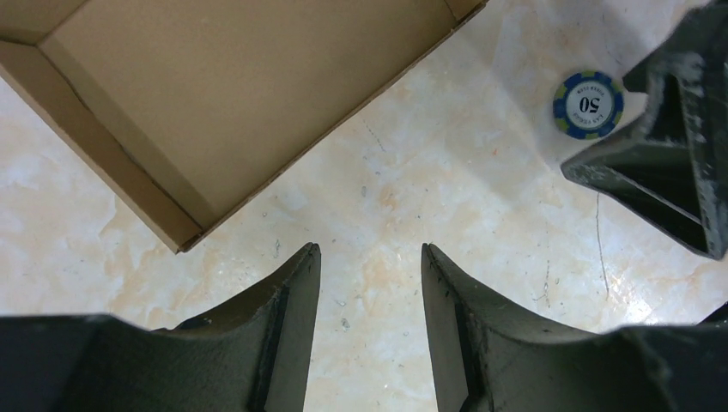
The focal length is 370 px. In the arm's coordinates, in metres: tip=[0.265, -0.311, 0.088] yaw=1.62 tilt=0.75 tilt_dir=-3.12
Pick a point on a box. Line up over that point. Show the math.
Box: pixel (191, 90)
Where the gripper would land: (366, 223)
Gap right in the image: about -0.096 m
Gap up in the image: about 0.076 m
Image right, in the arm's axes = (cos(yaw), sin(yaw)) = (cos(1.62), sin(1.62)) = (-0.049, 0.999)
Image up, in the arm's axes = (-sin(yaw), cos(yaw)) = (-0.999, -0.049)
Move = gap right * image right + gap up * image up = -0.096 * (-0.049, 0.999) + 0.076 * (-0.999, -0.049) = (-0.071, -0.100) m
New position = tip + move = (0.265, -0.311) + (-0.071, -0.100) = (0.194, -0.411) m
Length of the move = sqrt((-0.071)^2 + (-0.100)^2) = 0.123 m
Lined up already (within 0.02 m)? 0.123 >= 0.02, so no
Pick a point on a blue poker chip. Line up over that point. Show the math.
Blue poker chip: pixel (590, 96)
Where the gripper would land: (366, 223)
Gap right in the image: about 0.132 m
Gap up in the image: about 0.076 m
Image right, in the arm's axes = (cos(yaw), sin(yaw)) = (cos(1.62), sin(1.62)) = (-0.049, 0.999)
Image up, in the arm's axes = (-sin(yaw), cos(yaw)) = (-0.999, -0.049)
Move = gap right * image right + gap up * image up = 0.132 * (-0.049, 0.999) + 0.076 * (-0.999, -0.049) = (-0.082, 0.128) m
New position = tip + move = (0.265, -0.311) + (-0.082, 0.128) = (0.183, -0.183) m
Length of the move = sqrt((-0.082)^2 + 0.128^2) = 0.152 m
Lined up already (within 0.02 m)? 0.152 >= 0.02, so no
